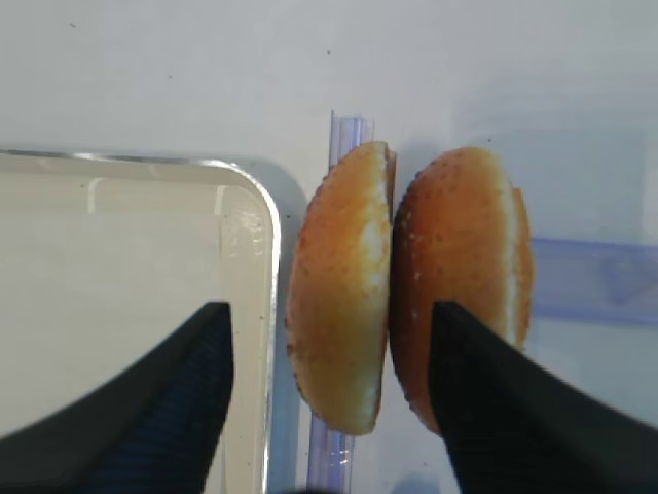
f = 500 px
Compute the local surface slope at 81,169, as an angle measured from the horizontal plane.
approximately 56°
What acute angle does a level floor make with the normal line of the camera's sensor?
approximately 77°
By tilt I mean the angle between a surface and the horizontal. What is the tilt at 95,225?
approximately 1°
